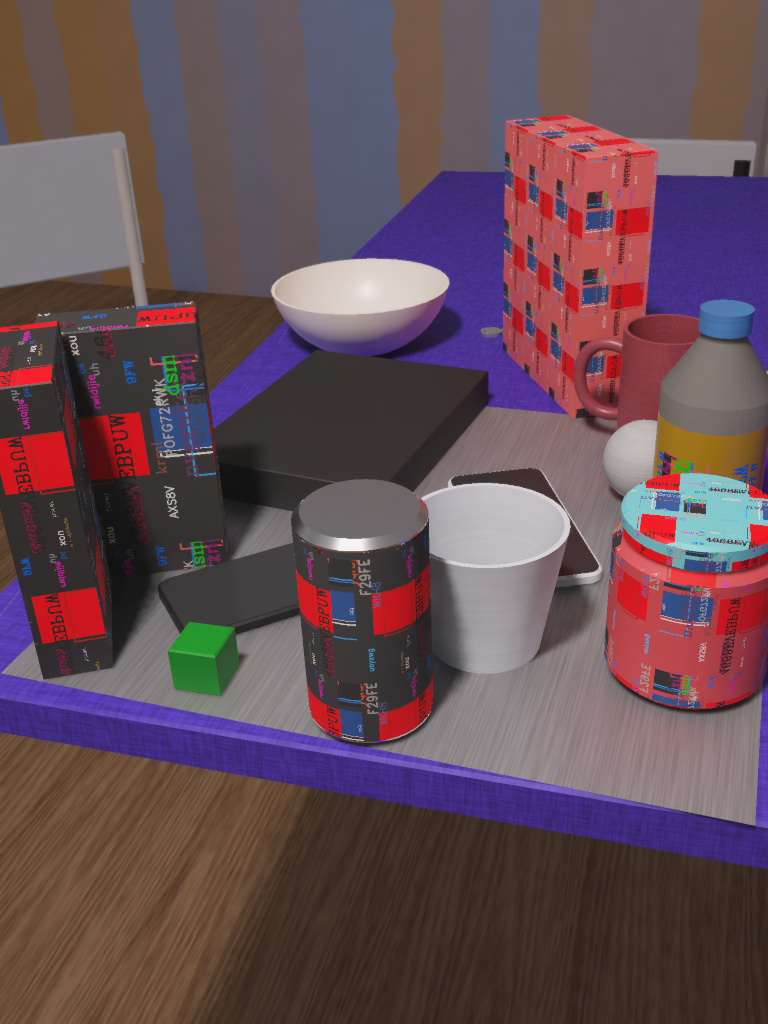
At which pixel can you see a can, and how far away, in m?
[365,608], 0.499 m

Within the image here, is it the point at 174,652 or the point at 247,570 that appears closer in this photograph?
the point at 174,652

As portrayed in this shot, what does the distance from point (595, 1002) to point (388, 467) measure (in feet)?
3.133

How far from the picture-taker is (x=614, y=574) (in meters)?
0.554

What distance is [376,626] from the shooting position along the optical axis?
505mm

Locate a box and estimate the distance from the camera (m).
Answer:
(574, 250), 0.815 m

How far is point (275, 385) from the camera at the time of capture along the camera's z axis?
0.882 meters

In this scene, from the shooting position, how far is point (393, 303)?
108.2cm

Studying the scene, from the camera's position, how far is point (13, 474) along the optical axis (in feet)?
1.771

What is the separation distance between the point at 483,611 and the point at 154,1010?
1.085m

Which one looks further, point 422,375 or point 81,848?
point 81,848

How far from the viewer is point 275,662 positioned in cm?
60.7

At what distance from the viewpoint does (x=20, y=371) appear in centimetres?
53.5

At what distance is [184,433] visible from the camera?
65.0 centimetres

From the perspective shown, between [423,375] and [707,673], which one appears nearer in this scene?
[707,673]

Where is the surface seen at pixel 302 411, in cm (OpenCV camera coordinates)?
(-6.4, -7.8, 83.5)

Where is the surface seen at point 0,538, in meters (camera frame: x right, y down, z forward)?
(-0.890, 0.062, 2.480)

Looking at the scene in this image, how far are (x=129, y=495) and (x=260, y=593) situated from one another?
0.103m

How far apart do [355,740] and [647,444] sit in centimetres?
30.5
